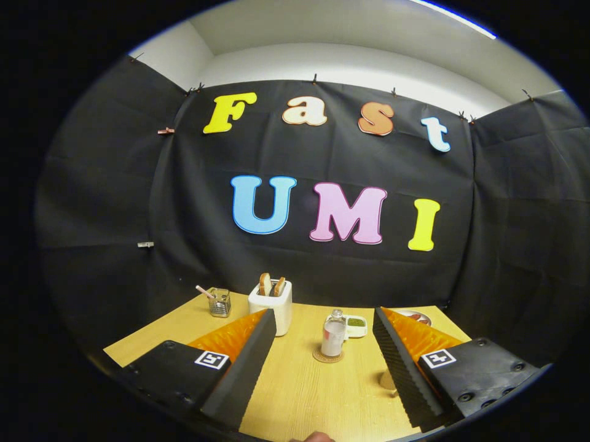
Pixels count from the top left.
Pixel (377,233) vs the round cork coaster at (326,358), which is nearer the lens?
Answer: That's the round cork coaster at (326,358).
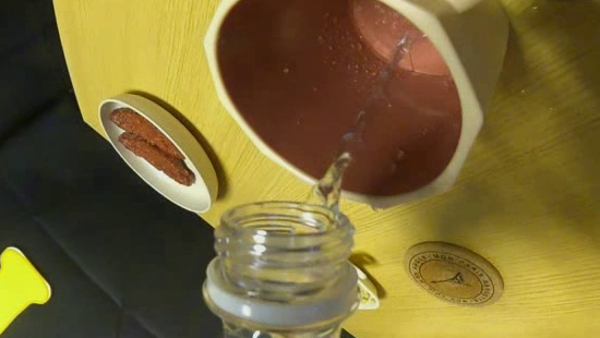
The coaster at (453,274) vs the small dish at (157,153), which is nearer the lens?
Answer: That's the coaster.
